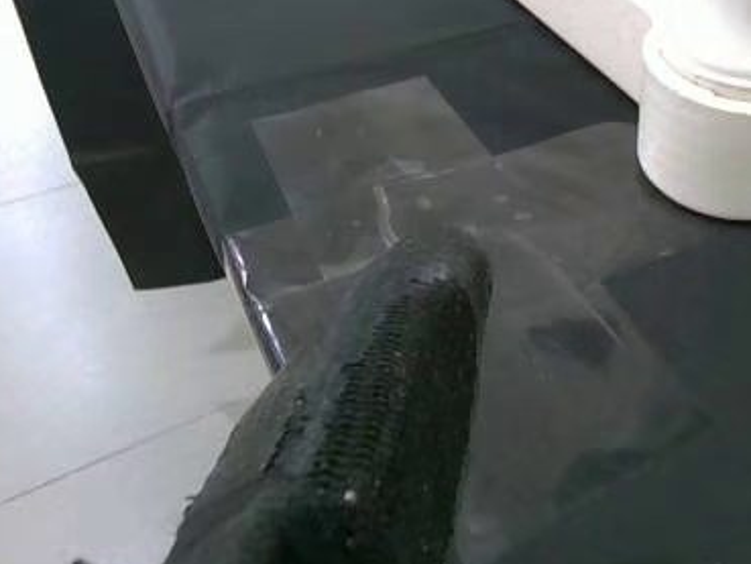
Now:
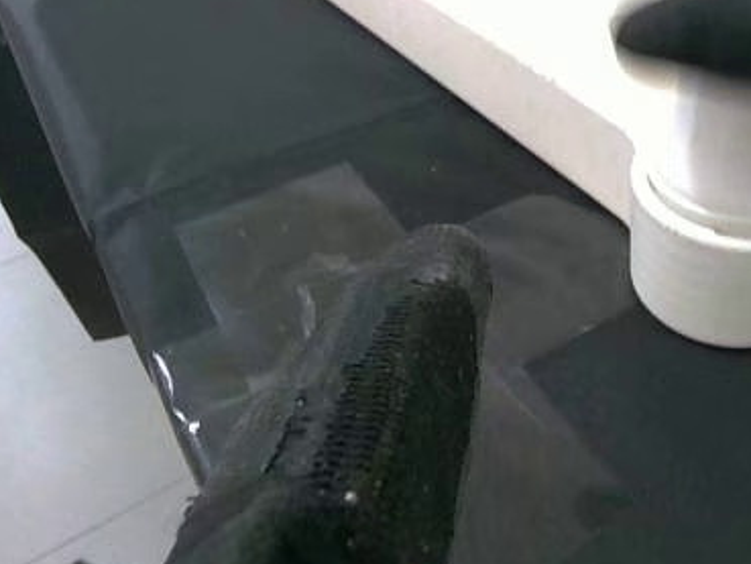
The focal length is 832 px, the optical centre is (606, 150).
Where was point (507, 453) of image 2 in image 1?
[581, 361]
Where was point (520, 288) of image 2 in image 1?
[596, 207]
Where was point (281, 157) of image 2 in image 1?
[359, 66]
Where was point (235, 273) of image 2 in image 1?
[310, 169]
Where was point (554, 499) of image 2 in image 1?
[628, 410]
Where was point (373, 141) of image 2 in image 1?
[451, 58]
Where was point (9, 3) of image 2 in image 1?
out of view
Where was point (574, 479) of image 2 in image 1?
[650, 393]
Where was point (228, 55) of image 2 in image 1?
out of view
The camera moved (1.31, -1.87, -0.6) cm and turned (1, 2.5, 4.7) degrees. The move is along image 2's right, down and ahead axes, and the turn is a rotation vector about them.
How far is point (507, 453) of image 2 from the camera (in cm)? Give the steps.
In image 1: (581, 361)
Lens distortion: small
Corrected for the turn = (581, 361) rotated by (-1, -2.5, -4.7) degrees = (563, 380)
Parallax in y = 380 − 453 = -73 px
Pixels from centre = 380 − 150 = 230 px
Depth = (focal length × move down − pixels from centre × move ahead) ÷ parallax = (832 × (-1.87) − 230 × (-0.6)) ÷ (-73) = (-1555.84 − (-138)) ÷ (-73) = -1417.84 ÷ (-73) = 19.4 cm
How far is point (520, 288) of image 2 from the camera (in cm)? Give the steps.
In image 1: (596, 207)
Lens distortion: small
Corrected for the turn = (596, 207) rotated by (-1, -2.5, -4.7) degrees = (565, 224)
Parallax in y = 224 − 288 = -64 px
Pixels from centre = 224 − 150 = 74 px
Depth = (focal length × move down − pixels from centre × move ahead) ÷ parallax = (832 × (-1.87) − 74 × (-0.6)) ÷ (-64) = (-1555.84 − (-44.4)) ÷ (-64) = -1511.44 ÷ (-64) = 23.6 cm
